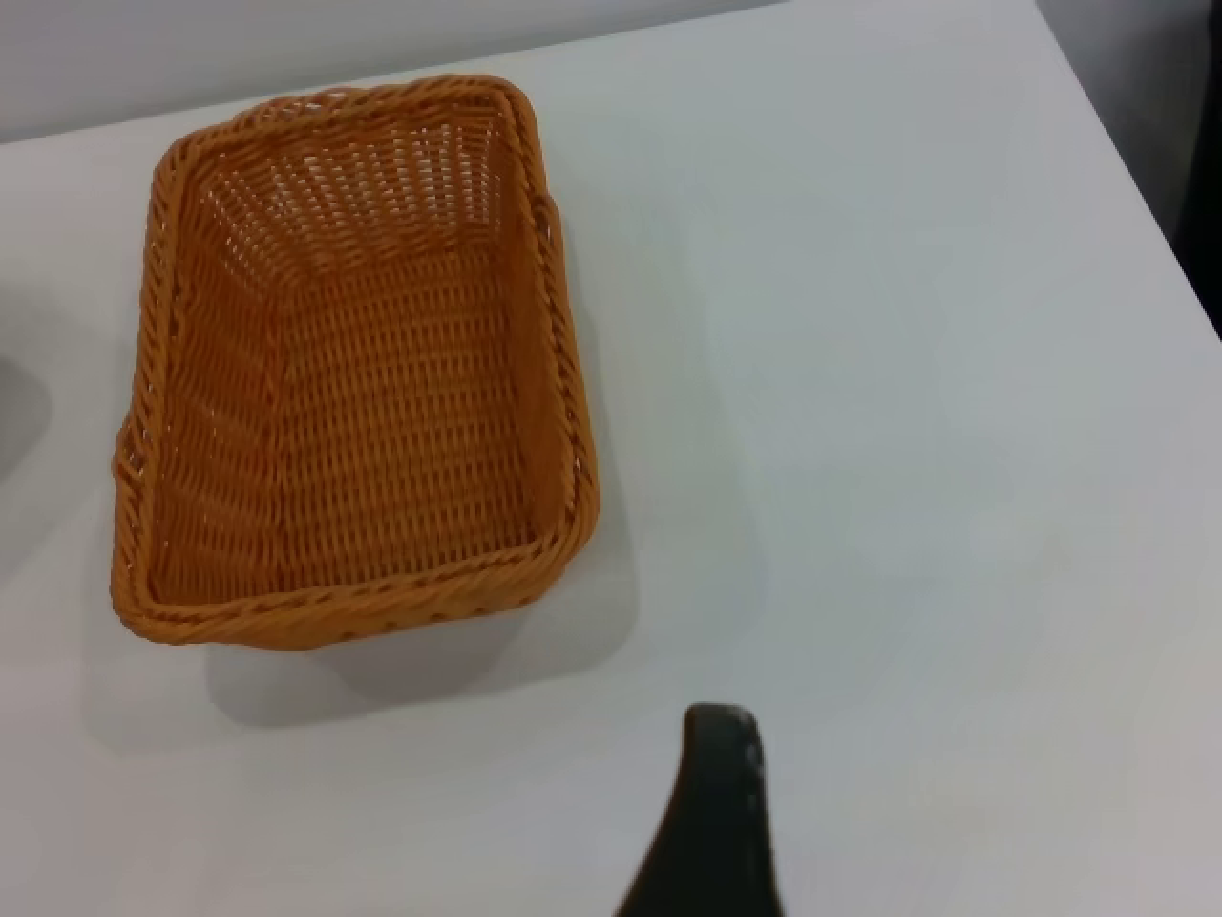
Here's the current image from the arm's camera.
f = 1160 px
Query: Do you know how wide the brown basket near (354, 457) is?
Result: The width of the brown basket near (354, 457) is 20.2 cm.
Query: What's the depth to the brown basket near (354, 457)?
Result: The z-distance from the camera to the brown basket near (354, 457) is 60.0 cm.
